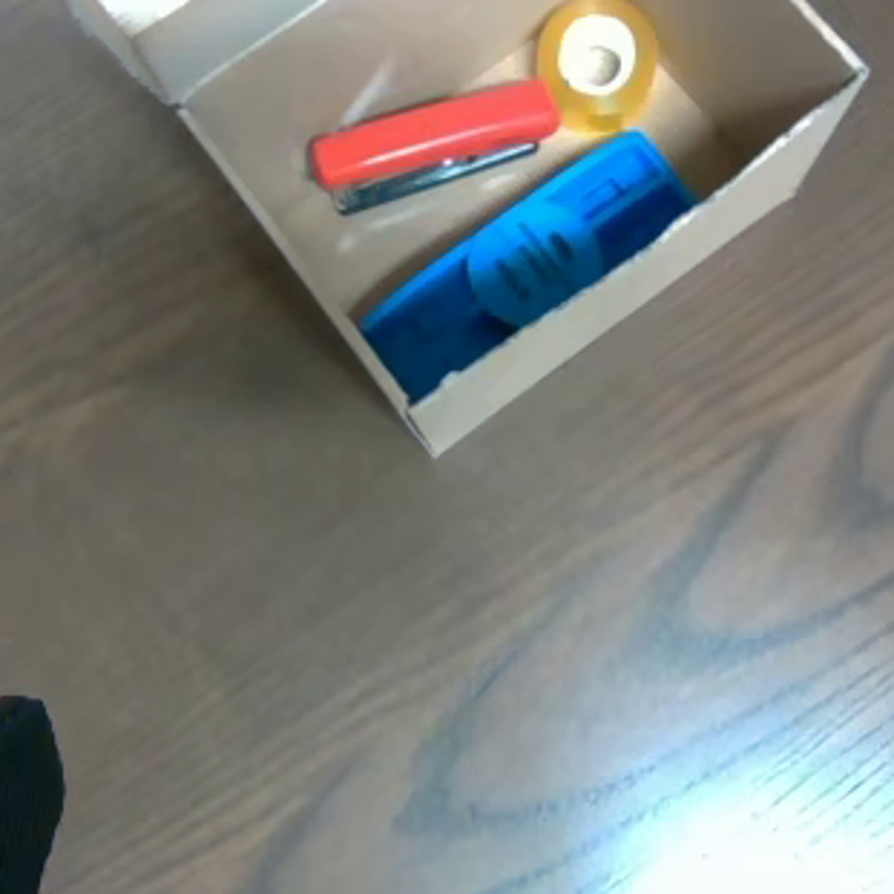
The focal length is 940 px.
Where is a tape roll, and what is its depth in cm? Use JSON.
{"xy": [596, 56], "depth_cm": 40.1}
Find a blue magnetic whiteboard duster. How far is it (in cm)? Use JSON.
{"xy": [602, 208], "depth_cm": 37.6}
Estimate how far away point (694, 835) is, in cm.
35.2
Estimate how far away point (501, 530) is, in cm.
37.8
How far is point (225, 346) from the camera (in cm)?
40.0
